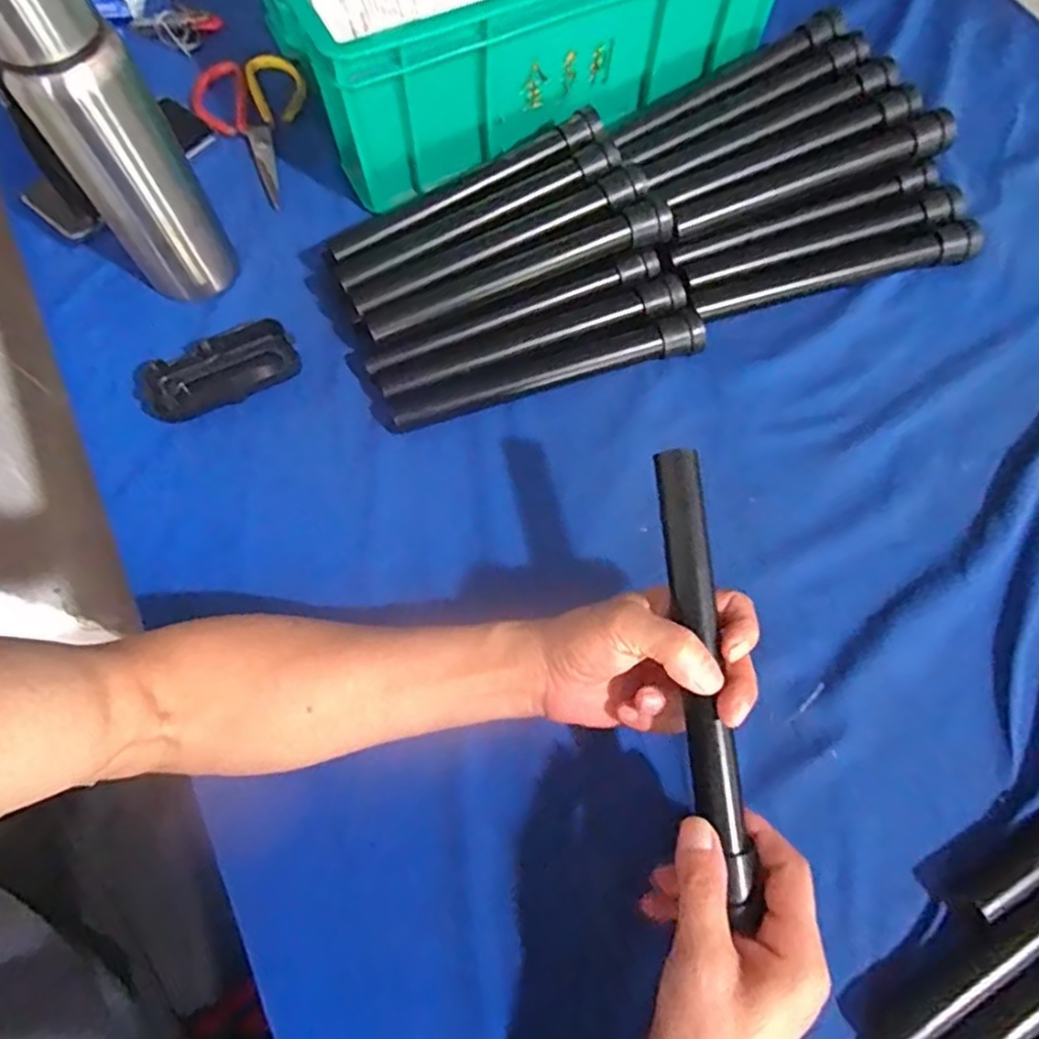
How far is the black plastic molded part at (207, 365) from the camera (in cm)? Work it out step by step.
Endpoints: (139, 402), (292, 341)
Real size ≈ 12.7 cm
Size in pixels = sqrt((292 - 139)^2 + (402 - 341)^2) = 165 px
Focal length ≈ 660 px
Depth = focal length * real size / size in pixels = 660 * 12.7 / 165 = 50.8 cm
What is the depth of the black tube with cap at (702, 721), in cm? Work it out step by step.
Endpoints: (667, 450), (743, 936)
Real size ≈ 26.4 cm
Size in pixels = sqrt((743 - 667)^2 + (936 - 450)^2) = 492 px
Depth = focal length * real size / size in pixels = 660 * 26.4 / 492 = 35.4 cm
